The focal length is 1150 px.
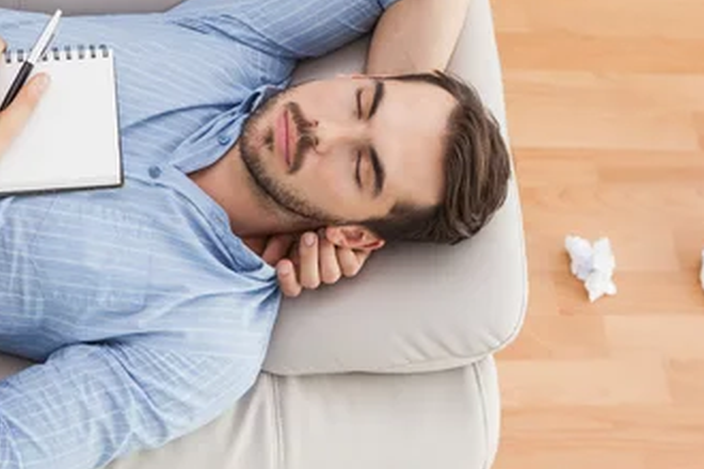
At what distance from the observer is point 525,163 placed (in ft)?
7.72

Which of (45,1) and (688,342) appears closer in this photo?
(45,1)

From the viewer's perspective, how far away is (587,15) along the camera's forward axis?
2.55 m

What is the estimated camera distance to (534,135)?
94.1 inches

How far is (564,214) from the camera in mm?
2324

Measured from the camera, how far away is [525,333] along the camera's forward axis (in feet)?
7.22

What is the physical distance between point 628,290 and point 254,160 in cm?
99

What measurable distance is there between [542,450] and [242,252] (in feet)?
2.67

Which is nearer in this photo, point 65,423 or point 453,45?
point 65,423

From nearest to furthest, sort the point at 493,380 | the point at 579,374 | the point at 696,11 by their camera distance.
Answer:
the point at 493,380 → the point at 579,374 → the point at 696,11

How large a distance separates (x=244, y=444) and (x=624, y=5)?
4.94ft

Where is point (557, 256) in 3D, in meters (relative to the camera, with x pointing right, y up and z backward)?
(0.40, -0.04, -2.28)

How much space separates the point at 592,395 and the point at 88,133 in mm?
1132

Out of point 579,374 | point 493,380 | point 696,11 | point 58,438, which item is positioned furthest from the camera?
point 696,11

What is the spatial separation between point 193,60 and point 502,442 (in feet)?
3.02

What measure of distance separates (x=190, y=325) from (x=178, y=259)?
93 mm

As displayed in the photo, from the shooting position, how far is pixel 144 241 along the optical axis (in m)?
1.52

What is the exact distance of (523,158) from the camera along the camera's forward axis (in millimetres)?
2357

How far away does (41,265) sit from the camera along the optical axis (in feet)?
4.91

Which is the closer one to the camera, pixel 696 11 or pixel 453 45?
pixel 453 45

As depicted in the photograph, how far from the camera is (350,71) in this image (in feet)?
5.73

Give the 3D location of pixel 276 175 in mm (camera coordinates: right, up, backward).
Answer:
(-103, 79, -1556)

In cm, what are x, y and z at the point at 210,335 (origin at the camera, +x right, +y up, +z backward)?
(-18, -13, -149)
